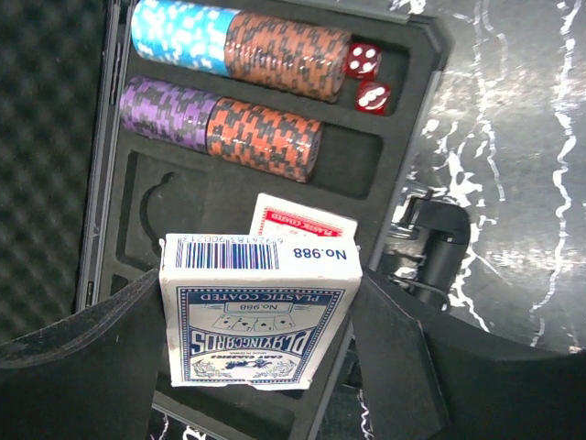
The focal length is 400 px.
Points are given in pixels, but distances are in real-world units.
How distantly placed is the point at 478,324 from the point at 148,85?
0.290m

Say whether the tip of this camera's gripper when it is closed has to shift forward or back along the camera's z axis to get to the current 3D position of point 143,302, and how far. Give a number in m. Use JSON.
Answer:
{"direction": "back", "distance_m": 0.043}

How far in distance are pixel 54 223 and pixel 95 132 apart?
83 millimetres

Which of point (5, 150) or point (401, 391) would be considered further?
point (5, 150)

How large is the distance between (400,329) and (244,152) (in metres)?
0.177

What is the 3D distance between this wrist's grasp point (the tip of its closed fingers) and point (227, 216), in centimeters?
13.3

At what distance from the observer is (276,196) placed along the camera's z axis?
0.261 meters

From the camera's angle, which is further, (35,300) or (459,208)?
(35,300)

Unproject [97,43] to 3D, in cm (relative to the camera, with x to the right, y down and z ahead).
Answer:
(-14.1, -12.8, 27.7)

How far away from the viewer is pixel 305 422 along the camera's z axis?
0.967 ft

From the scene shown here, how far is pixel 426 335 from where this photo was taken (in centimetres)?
8.2

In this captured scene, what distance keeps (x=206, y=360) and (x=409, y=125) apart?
6.70 inches

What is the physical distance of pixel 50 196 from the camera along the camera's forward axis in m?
0.298

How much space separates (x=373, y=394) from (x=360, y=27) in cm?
20.0

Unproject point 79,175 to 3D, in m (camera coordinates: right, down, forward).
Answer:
(-0.168, -0.035, 0.301)

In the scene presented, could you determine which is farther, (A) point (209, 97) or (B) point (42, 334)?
(A) point (209, 97)

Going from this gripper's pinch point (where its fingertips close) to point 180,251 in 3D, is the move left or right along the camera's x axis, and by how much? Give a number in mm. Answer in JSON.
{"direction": "left", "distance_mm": 24}

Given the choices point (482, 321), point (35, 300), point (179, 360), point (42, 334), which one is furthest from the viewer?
point (35, 300)

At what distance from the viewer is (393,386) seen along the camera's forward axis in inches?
3.79

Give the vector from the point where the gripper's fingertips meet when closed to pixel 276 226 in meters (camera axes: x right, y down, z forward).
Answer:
(0.000, -0.016, 0.112)

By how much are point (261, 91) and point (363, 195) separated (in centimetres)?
9.3

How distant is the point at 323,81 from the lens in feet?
0.749

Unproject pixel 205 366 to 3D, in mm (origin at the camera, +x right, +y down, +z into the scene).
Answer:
(-37, 61, 163)

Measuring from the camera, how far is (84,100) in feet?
0.935

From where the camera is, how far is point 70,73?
27.6 cm

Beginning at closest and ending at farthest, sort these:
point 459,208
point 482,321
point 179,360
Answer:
point 179,360 → point 459,208 → point 482,321

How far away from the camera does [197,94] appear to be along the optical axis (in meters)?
0.254
